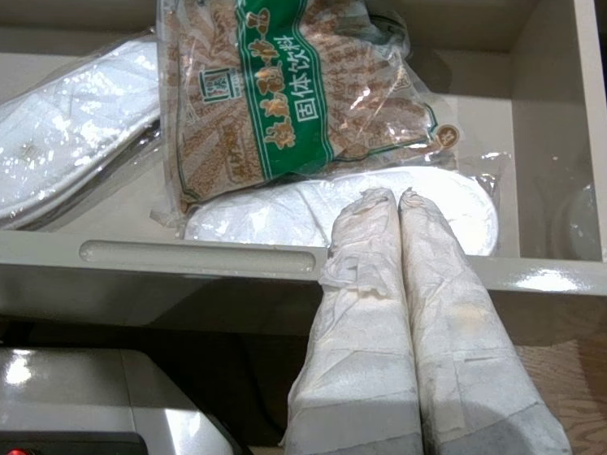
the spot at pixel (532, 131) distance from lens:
0.452 meters
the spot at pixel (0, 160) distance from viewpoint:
0.474 meters
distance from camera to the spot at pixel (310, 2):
0.453 meters
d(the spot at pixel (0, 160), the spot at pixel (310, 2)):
0.300 meters
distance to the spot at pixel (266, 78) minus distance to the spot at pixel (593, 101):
0.091 meters
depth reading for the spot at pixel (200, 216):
0.470 meters
